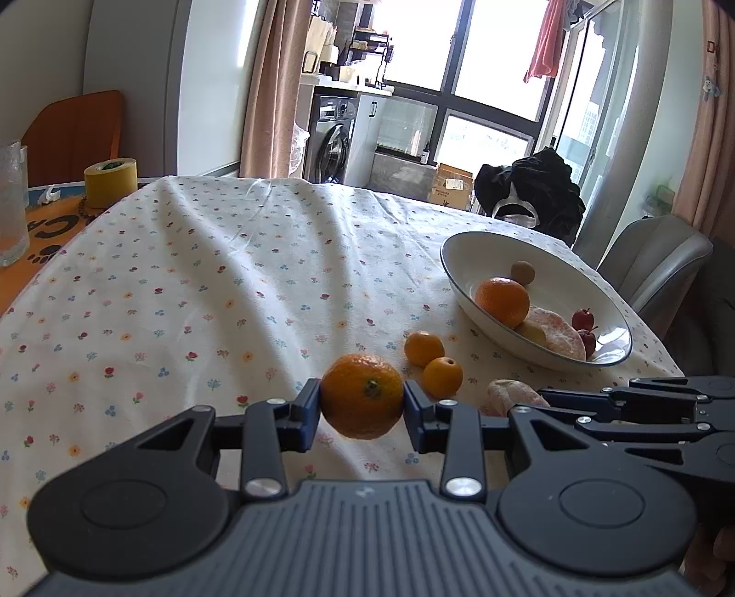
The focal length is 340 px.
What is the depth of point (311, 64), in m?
1.403
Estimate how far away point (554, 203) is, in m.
1.065
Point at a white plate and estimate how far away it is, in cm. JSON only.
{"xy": [473, 257], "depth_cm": 33.4}
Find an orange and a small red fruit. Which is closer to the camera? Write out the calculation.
Orange: pixel (361, 390), depth ≈ 12.9 cm
Small red fruit: pixel (583, 320), depth ≈ 28.9 cm
Comparison: 12.9 < 28.9
Closer: orange
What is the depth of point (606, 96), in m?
1.053
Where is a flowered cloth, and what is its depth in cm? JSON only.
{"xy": [223, 293], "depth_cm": 24.1}
